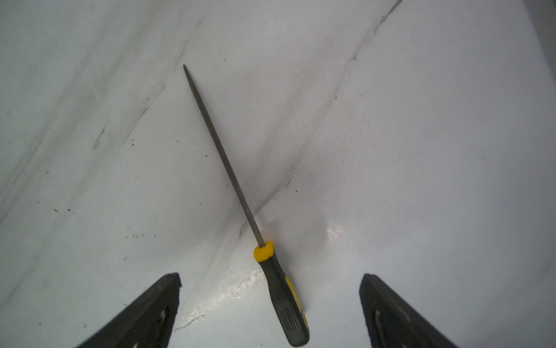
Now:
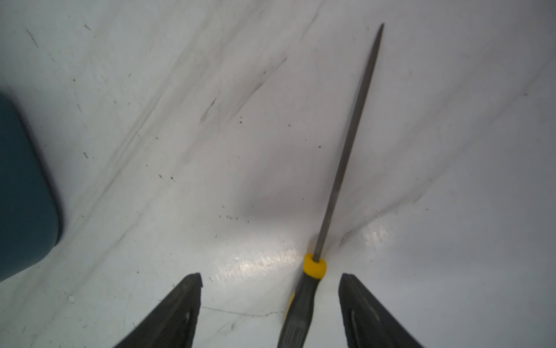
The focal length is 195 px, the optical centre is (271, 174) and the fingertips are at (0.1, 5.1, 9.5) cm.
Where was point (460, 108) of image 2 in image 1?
[300, 112]
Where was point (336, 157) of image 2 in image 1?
[221, 161]
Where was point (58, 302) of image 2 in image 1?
out of view
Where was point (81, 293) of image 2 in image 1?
out of view
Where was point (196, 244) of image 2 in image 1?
[105, 272]
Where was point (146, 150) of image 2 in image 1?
[36, 186]
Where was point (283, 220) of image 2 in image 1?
[189, 226]
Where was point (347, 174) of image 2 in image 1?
[233, 174]
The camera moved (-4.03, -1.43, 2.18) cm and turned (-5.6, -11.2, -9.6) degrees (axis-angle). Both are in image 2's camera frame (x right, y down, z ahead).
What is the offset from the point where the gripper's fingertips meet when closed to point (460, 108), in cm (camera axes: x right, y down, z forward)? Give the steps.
In image 1: (300, 112)
Lens distortion: small
With the camera's turn undone = (300, 112) rotated by (5.6, 11.2, 9.6) degrees = (355, 96)
Parallax in x = 355 - 460 = -105 px
Pixels from centre = 355 - 271 = 84 px
Depth = (focal length * move right - pixels from centre * move ahead) / parallax = (195 * (-4.03) - 84 * 2.18) / (-105) = (-785.85 - 183.12) / (-105) = -968.97 / (-105) = 9.2 cm
Right of the camera: about 9.0 cm
Down from the camera: about -2.9 cm
From the fingertips = (right, down, depth) - fingertips = (9.0, -2.9, 9.2) - (0.1, 5.1, 9.5) = (8.9, -8.0, -0.3) cm
Is that point where the fingertips would close? no
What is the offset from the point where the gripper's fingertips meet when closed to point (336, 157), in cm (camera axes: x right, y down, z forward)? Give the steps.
In image 1: (221, 161)
Lens distortion: small
With the camera's turn undone = (221, 161) rotated by (5.6, 11.2, 9.6) degrees = (264, 137)
Parallax in x = 264 - 336 = -72 px
Pixels from centre = 264 - 271 = -7 px
Depth = (focal length * move right - pixels from centre * move ahead) / parallax = (195 * (-4.03) - (-7) * 2.18) / (-72) = (-785.85 - (-15.26)) / (-72) = -770.59 / (-72) = 10.7 cm
Right of the camera = (x - centre x) * depth / focal length = (336 - 271) * 10.7 / 195 = 3.6 cm
Down from the camera = (y - centre y) * depth / focal length = (157 - 174) * 10.7 / 195 = -0.9 cm
From the fingertips = (right, down, depth) - fingertips = (3.6, -0.9, 10.7) - (0.1, 5.1, 9.5) = (3.5, -6.0, 1.2) cm
Is that point where the fingertips would close? no
